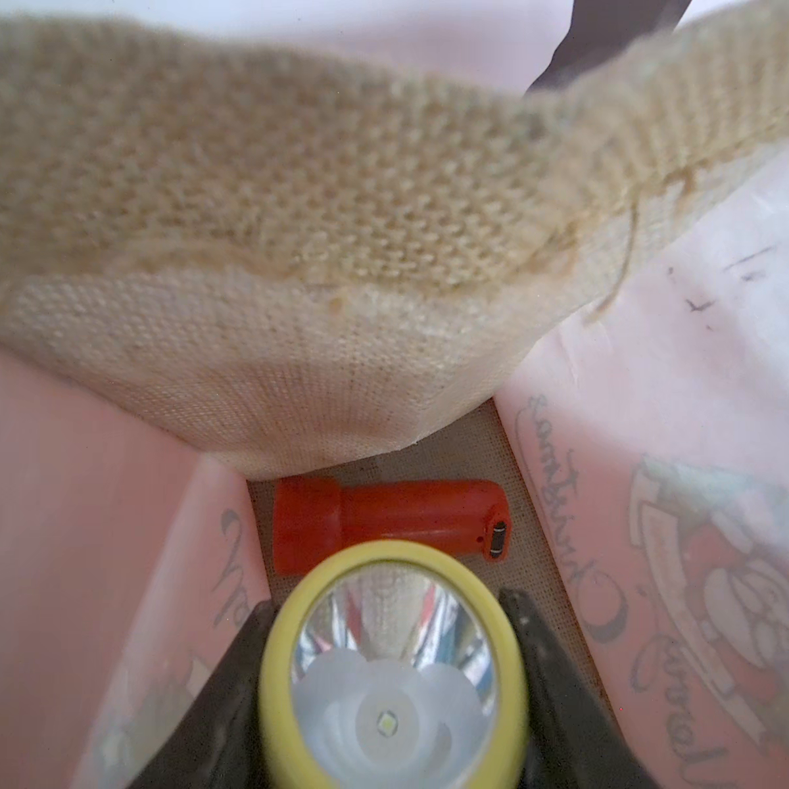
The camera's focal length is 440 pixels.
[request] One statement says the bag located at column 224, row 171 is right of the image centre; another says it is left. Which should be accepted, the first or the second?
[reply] the second
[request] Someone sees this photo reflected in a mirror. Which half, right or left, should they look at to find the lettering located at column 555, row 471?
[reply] left
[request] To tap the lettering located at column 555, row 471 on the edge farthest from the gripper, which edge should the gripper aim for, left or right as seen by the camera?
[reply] right
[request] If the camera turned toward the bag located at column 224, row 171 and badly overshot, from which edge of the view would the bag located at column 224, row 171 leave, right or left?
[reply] right
